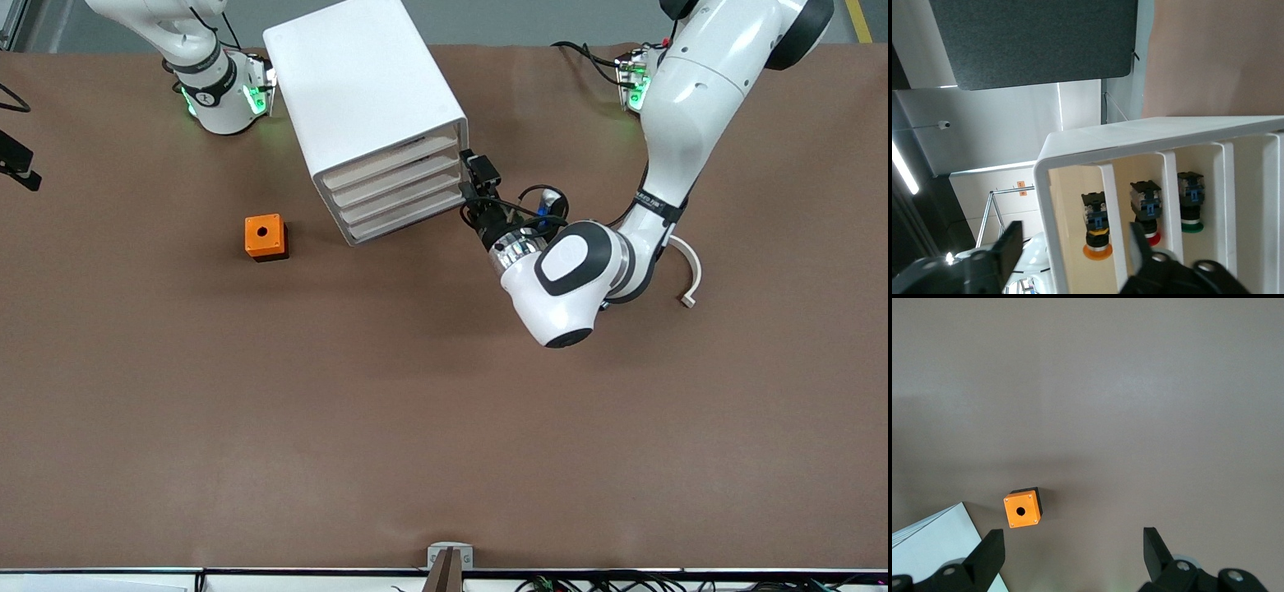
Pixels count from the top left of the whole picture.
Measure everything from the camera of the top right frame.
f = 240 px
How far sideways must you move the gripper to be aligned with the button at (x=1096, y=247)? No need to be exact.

2 cm right

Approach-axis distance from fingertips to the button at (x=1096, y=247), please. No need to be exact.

12 cm

